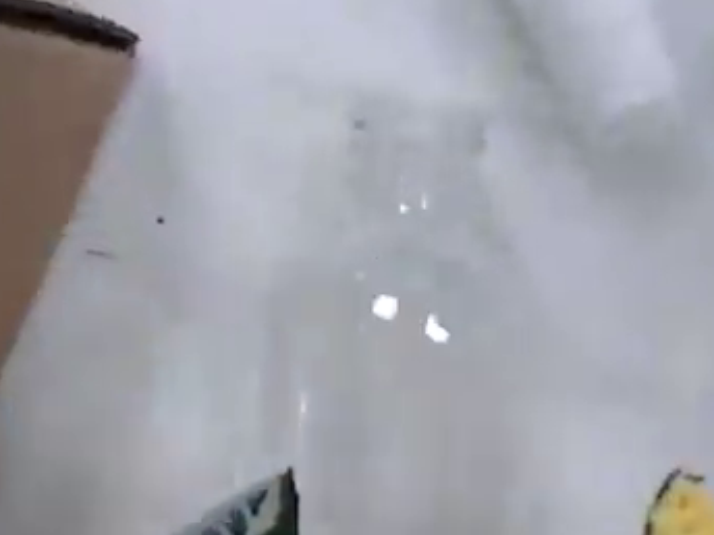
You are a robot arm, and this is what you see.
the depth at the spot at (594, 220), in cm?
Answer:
About 15.4 centimeters
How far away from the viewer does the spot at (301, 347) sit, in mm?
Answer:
About 161 millimeters
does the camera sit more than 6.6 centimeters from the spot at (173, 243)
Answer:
Yes
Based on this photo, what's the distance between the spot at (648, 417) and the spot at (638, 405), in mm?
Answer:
About 3 millimeters
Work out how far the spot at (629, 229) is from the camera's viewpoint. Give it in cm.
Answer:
About 15.4 centimeters
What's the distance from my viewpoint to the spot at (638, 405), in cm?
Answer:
About 15.9 centimeters
